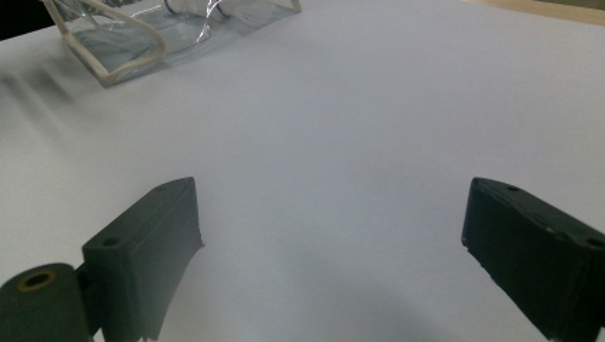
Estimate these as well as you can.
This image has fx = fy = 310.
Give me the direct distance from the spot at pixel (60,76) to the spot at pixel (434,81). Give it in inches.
14.9
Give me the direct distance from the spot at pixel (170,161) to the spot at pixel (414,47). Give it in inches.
9.5
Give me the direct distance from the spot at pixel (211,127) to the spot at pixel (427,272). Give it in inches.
7.0
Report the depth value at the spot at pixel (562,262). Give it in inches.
2.5
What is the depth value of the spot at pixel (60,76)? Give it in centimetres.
33.2
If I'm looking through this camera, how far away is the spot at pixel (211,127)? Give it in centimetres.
23.9
